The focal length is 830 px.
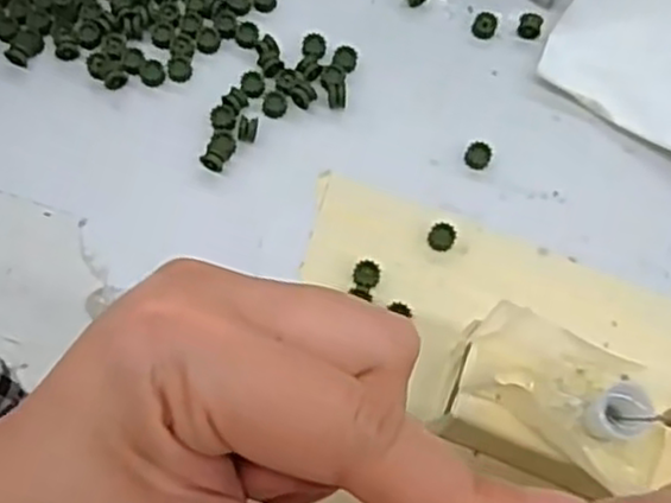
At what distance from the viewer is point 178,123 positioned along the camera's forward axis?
0.932 feet

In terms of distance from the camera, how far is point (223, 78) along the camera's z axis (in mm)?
291

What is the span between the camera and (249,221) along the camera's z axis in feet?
0.91

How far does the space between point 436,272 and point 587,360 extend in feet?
0.19

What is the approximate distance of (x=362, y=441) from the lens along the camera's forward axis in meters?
0.14

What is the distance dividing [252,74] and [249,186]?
42 millimetres

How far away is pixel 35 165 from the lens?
0.28 meters

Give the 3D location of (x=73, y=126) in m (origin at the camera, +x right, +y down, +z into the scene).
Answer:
(-0.091, -0.043, 0.283)

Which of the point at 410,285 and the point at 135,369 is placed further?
the point at 410,285

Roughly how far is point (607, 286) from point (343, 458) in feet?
0.54

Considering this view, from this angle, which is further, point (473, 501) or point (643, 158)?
point (643, 158)

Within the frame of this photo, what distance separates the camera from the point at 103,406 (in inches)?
5.70

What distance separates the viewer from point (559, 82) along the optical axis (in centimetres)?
29.6

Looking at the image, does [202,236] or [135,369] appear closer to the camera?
[135,369]

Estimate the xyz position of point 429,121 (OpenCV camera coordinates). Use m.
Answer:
(0.033, -0.046, 0.293)

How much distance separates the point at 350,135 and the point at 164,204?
69 mm

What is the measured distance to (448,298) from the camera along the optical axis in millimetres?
270

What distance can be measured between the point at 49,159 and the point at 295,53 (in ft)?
0.31

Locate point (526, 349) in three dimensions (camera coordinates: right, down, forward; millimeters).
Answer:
(52, 27, 229)

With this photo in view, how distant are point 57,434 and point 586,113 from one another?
0.22m

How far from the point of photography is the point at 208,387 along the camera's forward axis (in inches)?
5.57
